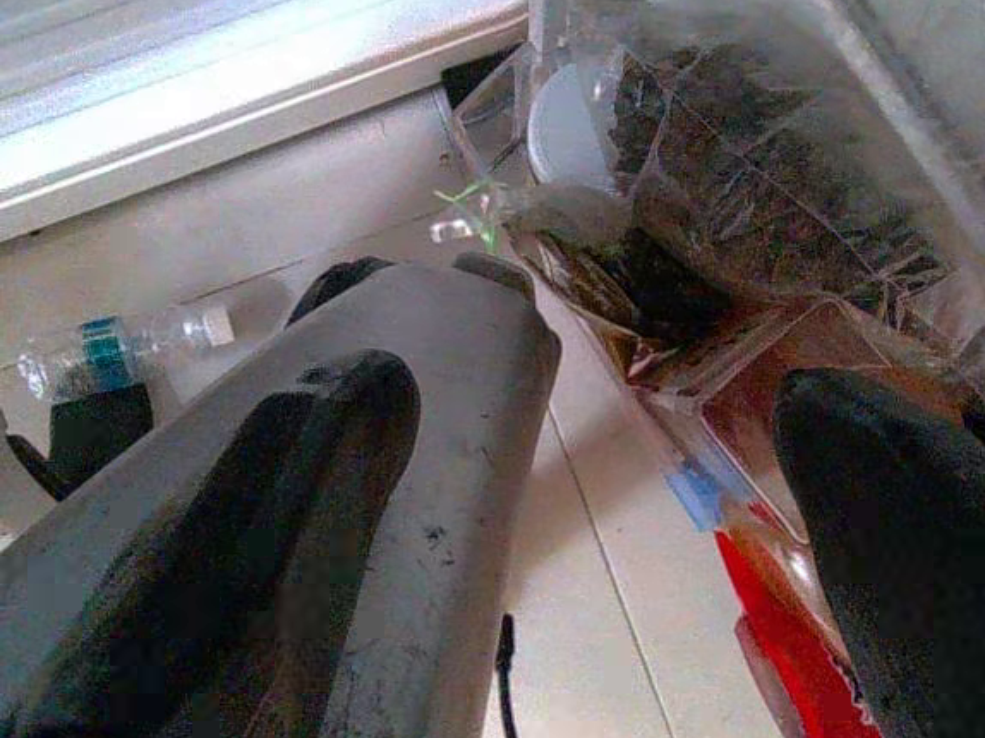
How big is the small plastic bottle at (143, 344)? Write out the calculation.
Physical size: about 15.9 cm
Endpoints: (22, 375), (230, 323)
Size in the image = sqrt((230 - 22)^2 + (375 - 323)^2) = 214 px
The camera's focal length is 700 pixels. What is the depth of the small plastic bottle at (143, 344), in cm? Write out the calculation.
Depth = focal length * physical size / size in the image = 700 * 15.9 / 214 = 52.0 cm
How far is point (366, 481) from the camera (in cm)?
8.5
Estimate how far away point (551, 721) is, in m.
0.55
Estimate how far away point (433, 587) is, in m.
0.10
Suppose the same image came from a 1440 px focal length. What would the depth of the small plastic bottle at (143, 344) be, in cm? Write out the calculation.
Depth = focal length * physical size / size in the image = 1440 * 15.9 / 214 = 107.0 cm
